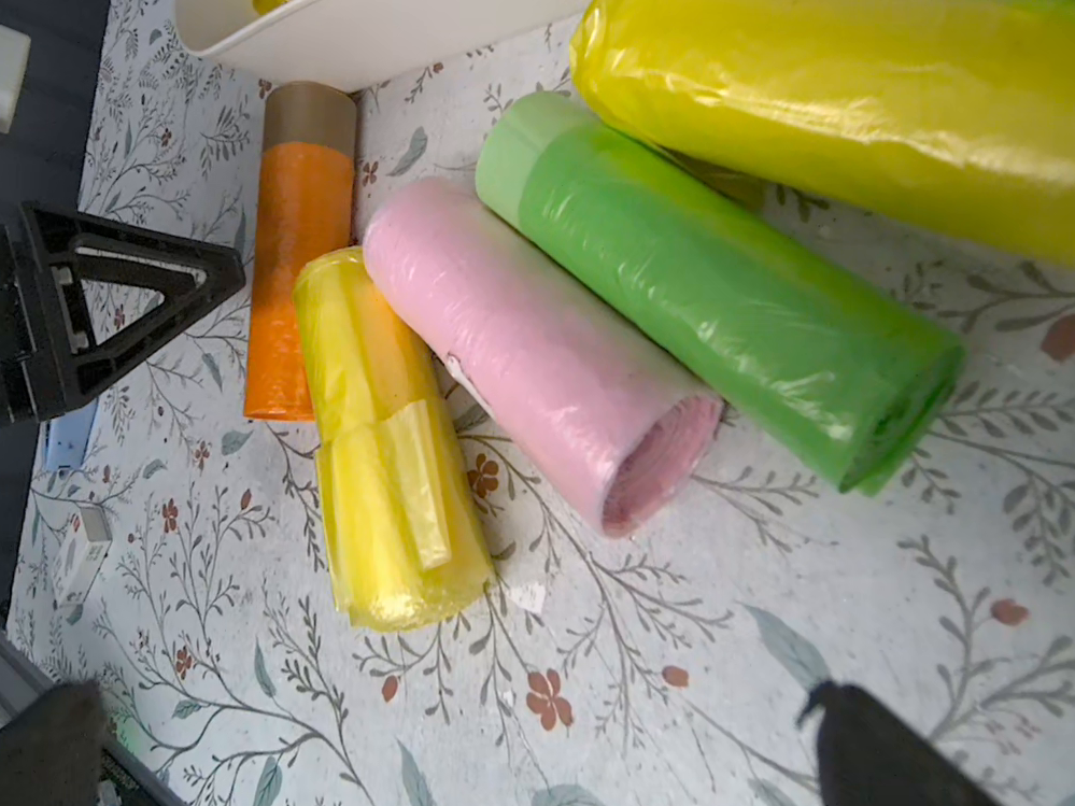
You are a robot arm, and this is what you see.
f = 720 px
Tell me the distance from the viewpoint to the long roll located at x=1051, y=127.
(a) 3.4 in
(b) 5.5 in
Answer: b
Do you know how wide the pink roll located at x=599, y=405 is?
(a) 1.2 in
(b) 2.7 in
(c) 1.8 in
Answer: c
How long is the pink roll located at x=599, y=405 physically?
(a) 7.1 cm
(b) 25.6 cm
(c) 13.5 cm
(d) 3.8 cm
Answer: c
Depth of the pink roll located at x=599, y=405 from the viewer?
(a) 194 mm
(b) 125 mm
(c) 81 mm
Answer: a
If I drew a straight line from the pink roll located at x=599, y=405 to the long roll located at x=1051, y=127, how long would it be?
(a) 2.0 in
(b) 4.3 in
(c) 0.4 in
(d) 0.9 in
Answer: b
